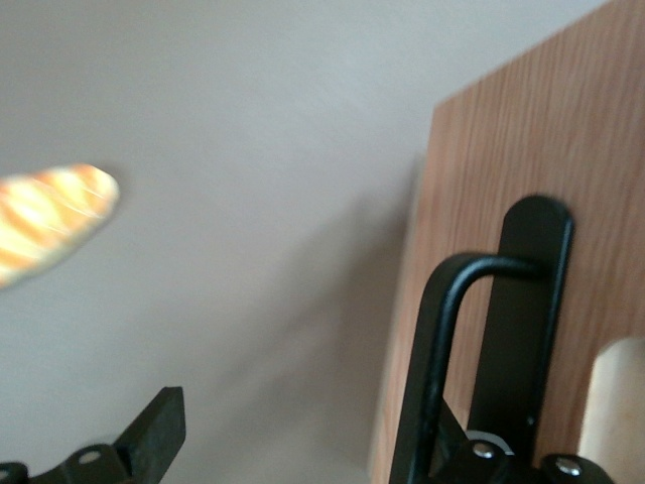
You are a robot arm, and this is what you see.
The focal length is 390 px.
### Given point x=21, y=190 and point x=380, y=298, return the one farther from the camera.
When point x=21, y=190 and point x=380, y=298 are compared by camera distance, the farther is point x=380, y=298.

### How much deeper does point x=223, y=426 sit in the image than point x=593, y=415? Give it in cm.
Relative to point x=593, y=415, point x=223, y=426 is further back by 24.1 cm.

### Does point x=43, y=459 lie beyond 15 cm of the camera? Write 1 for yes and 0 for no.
1

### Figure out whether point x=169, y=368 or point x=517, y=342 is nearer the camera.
In the depth comparison of point x=517, y=342 and point x=169, y=368, the closer one is point x=517, y=342.

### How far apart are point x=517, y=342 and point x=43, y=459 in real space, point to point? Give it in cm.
Between point x=517, y=342 and point x=43, y=459, the distance is 38.6 cm.

